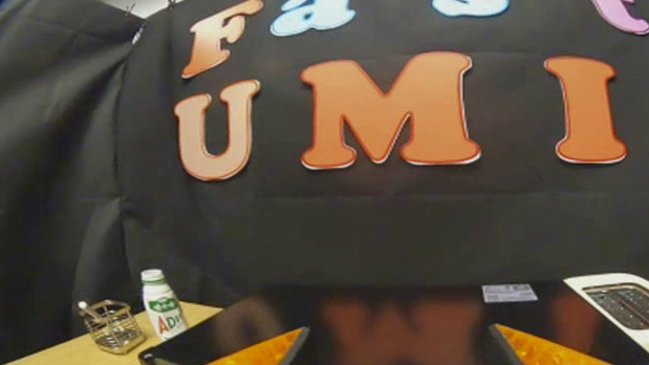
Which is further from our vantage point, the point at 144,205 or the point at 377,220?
the point at 144,205

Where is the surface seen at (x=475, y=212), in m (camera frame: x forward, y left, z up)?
(0.632, -0.298, -0.065)

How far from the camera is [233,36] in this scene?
2.894 feet

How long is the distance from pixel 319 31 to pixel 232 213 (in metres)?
0.552

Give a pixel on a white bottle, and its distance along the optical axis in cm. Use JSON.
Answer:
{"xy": [163, 304], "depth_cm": 48.2}

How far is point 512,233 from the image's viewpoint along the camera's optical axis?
0.602m

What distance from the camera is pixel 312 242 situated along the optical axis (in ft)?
2.502

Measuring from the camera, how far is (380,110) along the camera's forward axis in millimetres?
705

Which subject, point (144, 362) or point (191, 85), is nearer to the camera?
point (144, 362)

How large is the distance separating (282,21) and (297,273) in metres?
0.730

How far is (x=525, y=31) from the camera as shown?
59.3 cm

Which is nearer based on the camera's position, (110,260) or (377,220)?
(377,220)

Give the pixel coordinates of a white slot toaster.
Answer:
[635,314]

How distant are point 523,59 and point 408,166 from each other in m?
0.370

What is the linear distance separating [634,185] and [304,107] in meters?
0.761

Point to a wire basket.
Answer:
(112, 326)

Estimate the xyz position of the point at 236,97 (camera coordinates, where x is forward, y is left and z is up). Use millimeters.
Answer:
(848, 235, 253)

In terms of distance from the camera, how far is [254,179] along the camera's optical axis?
0.821 meters

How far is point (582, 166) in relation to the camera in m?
0.547

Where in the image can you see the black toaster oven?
[392, 327]

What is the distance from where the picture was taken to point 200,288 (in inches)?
35.45
